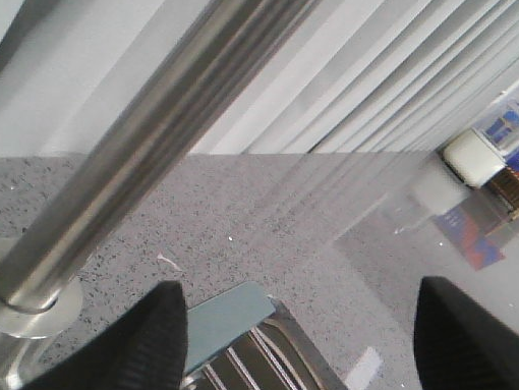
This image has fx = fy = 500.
- What's the planar correction from the current tool axis to the faucet column? No need to be exact. Tell me briefly.
- It needs 4 cm to the left and 4 cm up.
- How much more forward travel do the fingers need to be level with the faucet column? No need to be exact. Tell me briefly.
- Roughly 4 cm ahead of the tips.
